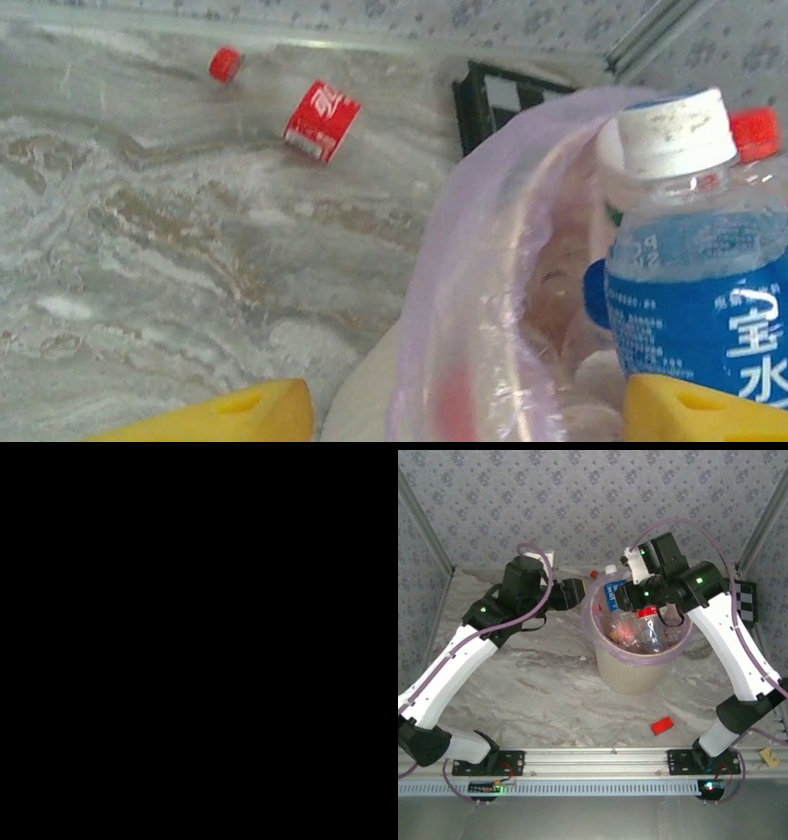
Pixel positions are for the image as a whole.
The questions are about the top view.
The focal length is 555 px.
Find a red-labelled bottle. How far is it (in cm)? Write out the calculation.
Pixel: (304, 115)
Edge pixels: (209, 62), (348, 134)
Span in the image = √((348 − 209)² + (134 − 62)²) = 157 px
True span ≈ 13.2 cm
Distance = focal length × true span / span in the image = 555 × 13.2 / 157 = 46.7 cm
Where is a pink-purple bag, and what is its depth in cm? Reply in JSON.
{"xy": [466, 286], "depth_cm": 16.7}
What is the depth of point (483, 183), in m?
0.19
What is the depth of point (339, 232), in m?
0.49
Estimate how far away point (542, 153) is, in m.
0.21
